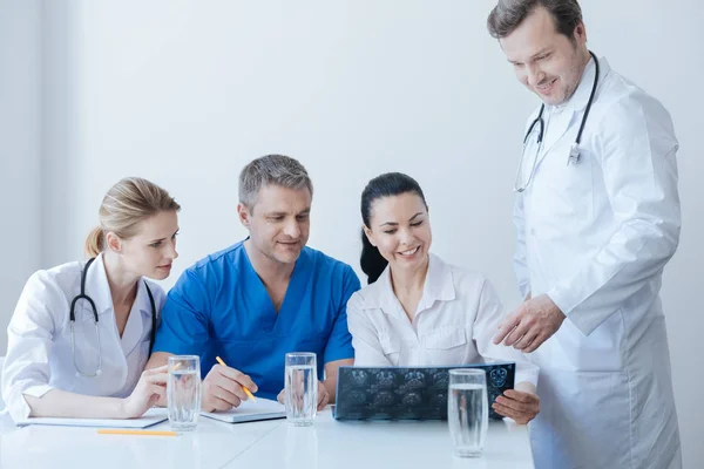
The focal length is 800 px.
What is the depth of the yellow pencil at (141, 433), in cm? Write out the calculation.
Edges: (97, 431), (176, 433)
True size across the line of sight ≈ 14.7 cm
Size in pixels = √((176 - 97)² + (433 - 431)²) = 79 px
Depth = focal length · true size / size in pixels = 800 · 14.7 / 79 = 148.9 cm
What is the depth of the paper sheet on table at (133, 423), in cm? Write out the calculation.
Edges: (19, 425), (167, 414)
True size across the line of sight ≈ 29.5 cm
Size in pixels = √((167 - 19)² + (425 - 414)²) = 148 px
Depth = focal length · true size / size in pixels = 800 · 29.5 / 148 = 159.5 cm
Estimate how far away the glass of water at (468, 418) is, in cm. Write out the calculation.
Edges: (468, 368), (468, 457)
True size across the line of sight ≈ 14.5 cm
Size in pixels = 457 - 368 = 89 px
Depth = focal length · true size / size in pixels = 800 · 14.5 / 89 = 130.3 cm
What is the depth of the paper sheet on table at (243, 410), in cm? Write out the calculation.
Edges: (201, 415), (284, 406)
True size across the line of sight ≈ 17.4 cm
Size in pixels = √((284 - 201)² + (415 - 406)²) = 83 px
Depth = focal length · true size / size in pixels = 800 · 17.4 / 83 = 167.7 cm
